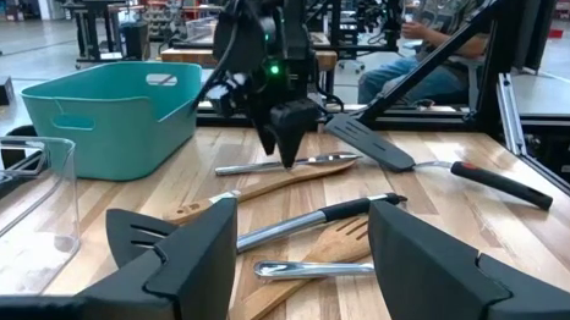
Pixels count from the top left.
Query: Which direction, left or right, aligns the end effector with the brown wooden slotted spatula at x=343, y=242?
Result: right
Query: Approach-axis distance from fingertips to the silvery metal handle at x=269, y=269, please.
Result: 20.0 centimetres ahead.
Query: I'm the arm. In my wrist camera, how far is the brown wooden slotted spatula at x=343, y=242 above or below where I'm pointing?
Result: Jog 16.0 centimetres down.
Query: Q: lateral offset of the silvery metal handle at x=269, y=269 from the end effector's fingertips.
Result: Just about 1.2 centimetres left.
Query: distance from camera to the brown wooden slotted spatula at x=343, y=242?
Result: 39.5 centimetres from the camera.
